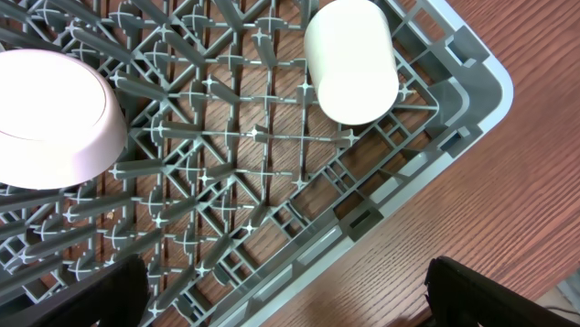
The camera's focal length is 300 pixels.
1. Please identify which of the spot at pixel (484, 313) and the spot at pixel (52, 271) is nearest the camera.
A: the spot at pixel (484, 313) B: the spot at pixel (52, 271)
A
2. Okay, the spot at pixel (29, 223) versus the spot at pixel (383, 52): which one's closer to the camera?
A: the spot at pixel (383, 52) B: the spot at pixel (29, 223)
A
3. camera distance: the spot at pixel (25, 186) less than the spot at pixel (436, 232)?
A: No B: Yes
B
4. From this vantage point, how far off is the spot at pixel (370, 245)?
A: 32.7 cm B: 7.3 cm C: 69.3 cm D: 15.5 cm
A
